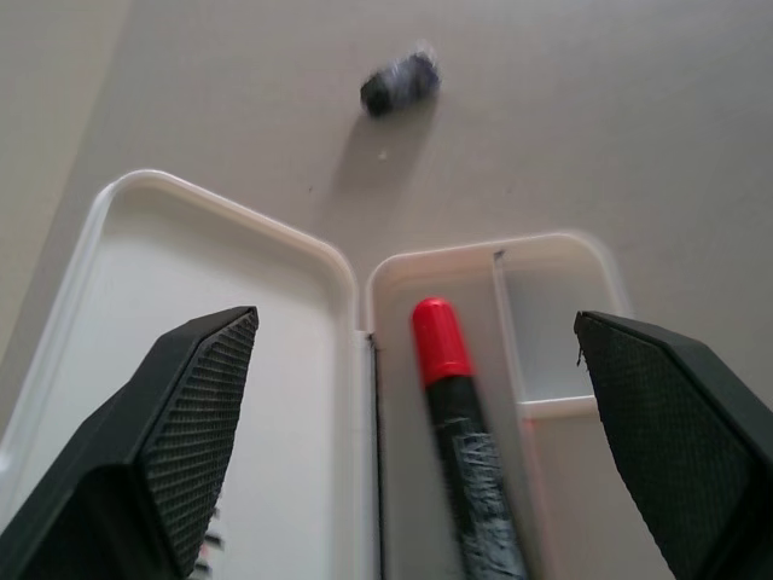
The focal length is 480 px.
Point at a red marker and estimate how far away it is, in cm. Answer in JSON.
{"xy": [487, 540], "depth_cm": 13.5}
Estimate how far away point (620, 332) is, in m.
0.086
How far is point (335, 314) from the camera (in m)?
0.197
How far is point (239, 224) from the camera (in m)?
0.195
